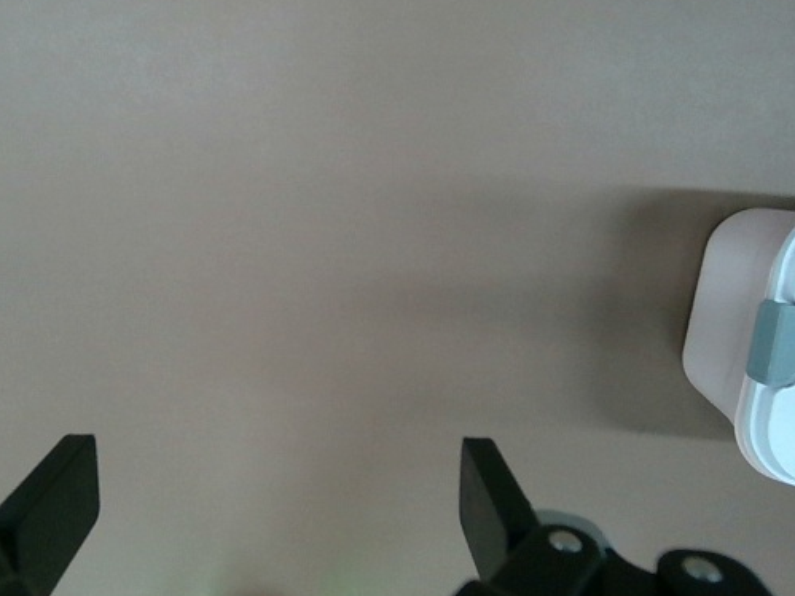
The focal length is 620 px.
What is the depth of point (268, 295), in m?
0.636
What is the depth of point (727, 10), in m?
0.571
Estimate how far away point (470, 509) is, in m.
0.142
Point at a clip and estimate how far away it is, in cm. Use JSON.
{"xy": [776, 345], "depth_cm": 46.6}
